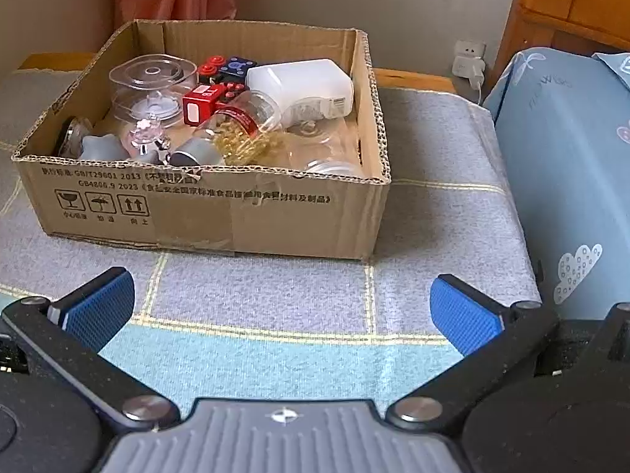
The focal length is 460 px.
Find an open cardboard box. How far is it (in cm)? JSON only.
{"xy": [238, 213], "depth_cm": 29.6}
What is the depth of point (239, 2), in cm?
116.4
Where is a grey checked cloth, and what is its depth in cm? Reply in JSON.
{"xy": [429, 213], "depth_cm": 37.1}
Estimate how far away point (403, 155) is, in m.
0.429
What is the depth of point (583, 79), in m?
0.824
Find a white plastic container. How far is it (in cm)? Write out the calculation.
Position in the image: (300, 84)
Edges: (267, 97), (352, 83)
Span in the image = √((352 − 267)² + (97 − 83)²) = 86 px
Actual span ≈ 8.0 cm
Depth = focal length × actual span / span in the image = 460 × 8.0 / 86 = 42.8 cm
